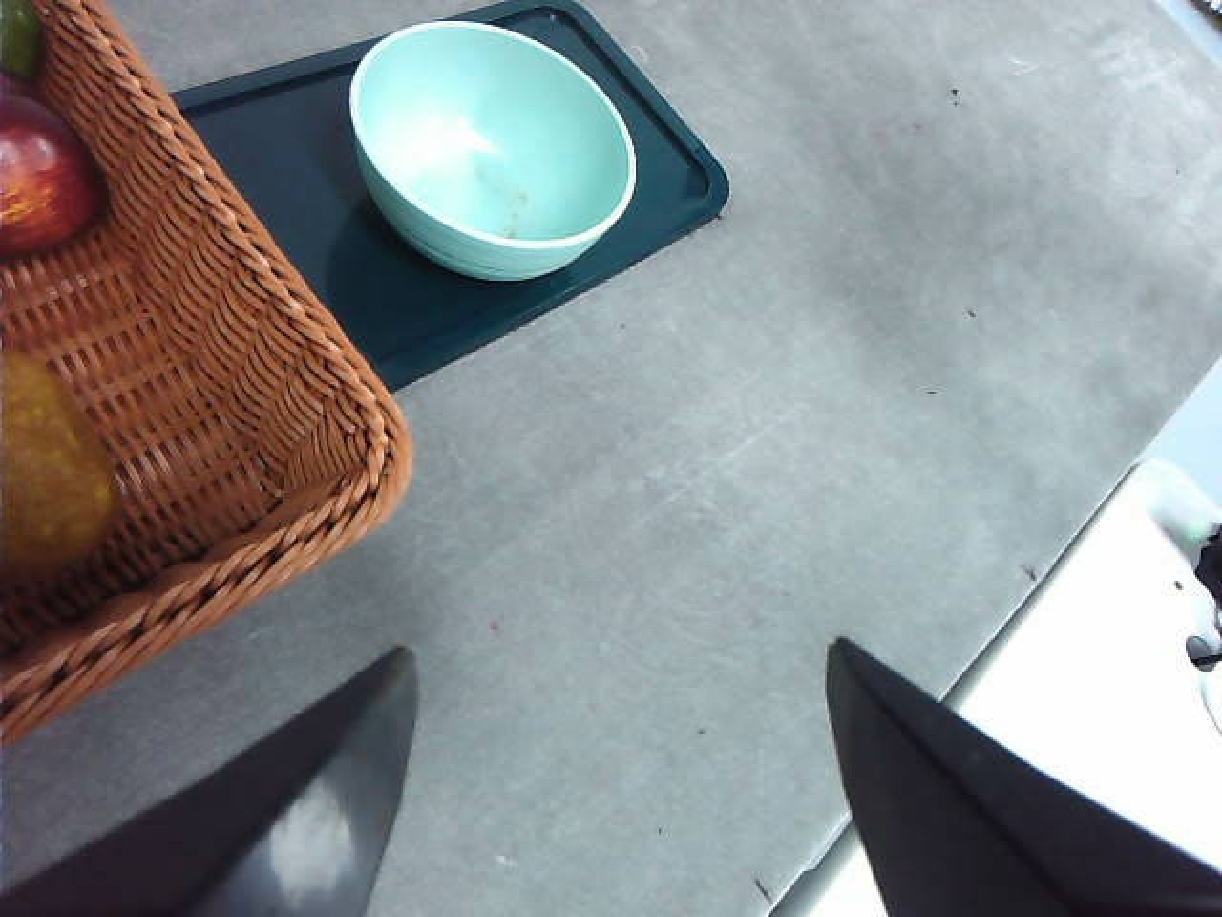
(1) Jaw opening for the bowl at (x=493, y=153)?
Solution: 4.7 in
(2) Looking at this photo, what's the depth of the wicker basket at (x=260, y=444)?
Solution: 12.5 in
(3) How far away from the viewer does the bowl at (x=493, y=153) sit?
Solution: 16.7 in
